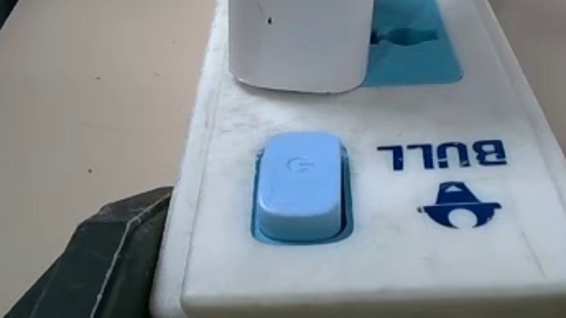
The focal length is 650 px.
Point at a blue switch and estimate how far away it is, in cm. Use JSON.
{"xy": [300, 205], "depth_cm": 7.6}
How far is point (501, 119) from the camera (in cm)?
9.4
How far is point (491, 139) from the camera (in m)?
0.09
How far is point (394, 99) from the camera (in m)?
0.10
